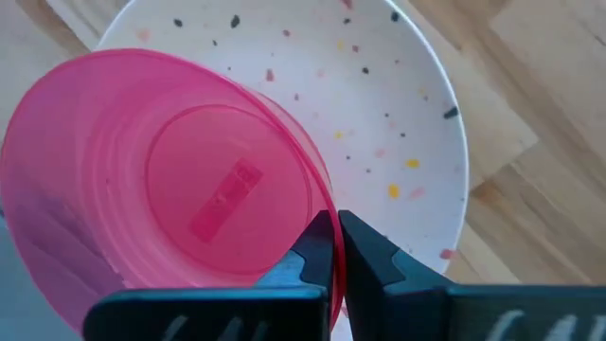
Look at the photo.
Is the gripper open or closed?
The gripper is closed on the rim of the pink container.
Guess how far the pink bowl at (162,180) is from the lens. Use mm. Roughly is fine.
140
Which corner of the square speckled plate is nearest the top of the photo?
None, the plate is round.
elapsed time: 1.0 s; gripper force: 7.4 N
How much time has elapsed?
The elapsed time is 1.0 s.
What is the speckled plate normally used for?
Serving or eating food.
